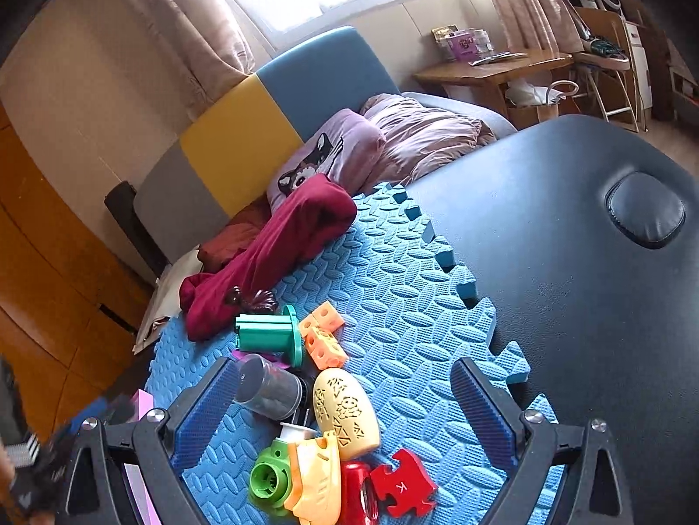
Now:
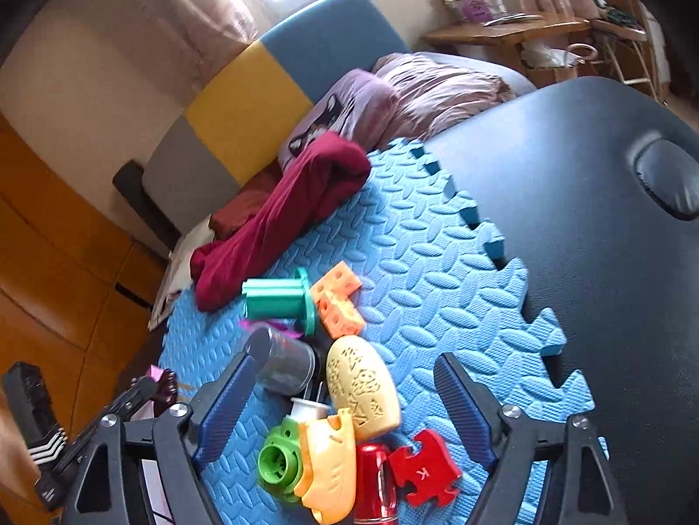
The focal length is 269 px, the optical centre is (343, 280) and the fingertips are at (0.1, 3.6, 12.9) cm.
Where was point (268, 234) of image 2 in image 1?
[258, 271]
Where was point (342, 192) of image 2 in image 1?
[328, 235]
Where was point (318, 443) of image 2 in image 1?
[307, 461]
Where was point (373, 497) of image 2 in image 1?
[357, 509]
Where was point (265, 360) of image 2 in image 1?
[257, 388]
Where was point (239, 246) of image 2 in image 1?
[229, 280]
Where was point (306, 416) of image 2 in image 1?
[295, 438]
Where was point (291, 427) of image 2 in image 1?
[281, 448]
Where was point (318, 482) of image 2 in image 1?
[307, 494]
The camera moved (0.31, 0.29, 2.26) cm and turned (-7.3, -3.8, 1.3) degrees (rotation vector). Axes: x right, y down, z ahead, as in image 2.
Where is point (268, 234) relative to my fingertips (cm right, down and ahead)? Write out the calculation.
In image 1: (258, 271)
Lens distortion: small
With the camera's turn undone = (258, 271) rotated by (7.3, 3.8, -1.3) degrees = (276, 239)
Shift in x = 276 - 268 = 8 px, too small to triangulate
Depth by eye ~ 31.1 cm
Right of the camera ~ -9.0 cm
Down from the camera ~ -5.5 cm
From the fingertips = (right, down, depth) - fingertips = (-9.0, -5.5, 31.1) - (0.1, 3.6, 12.9) = (-9.1, -9.1, 18.2) cm
Is that point where the fingertips would close? no
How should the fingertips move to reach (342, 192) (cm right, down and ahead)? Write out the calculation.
In image 1: (328, 235)
Lens distortion: small
With the camera's turn undone = (328, 235) rotated by (7.3, 3.8, -1.3) degrees = (344, 199)
Shift in y = 199 - 192 = 7 px, too small to triangulate
Depth by eye ~ 29.4 cm
Right of the camera ~ -0.2 cm
Down from the camera ~ -9.9 cm
From the fingertips = (right, down, depth) - fingertips = (-0.2, -9.9, 29.4) - (0.1, 3.6, 12.9) = (-0.3, -13.5, 16.5) cm
Is that point where the fingertips would close? no
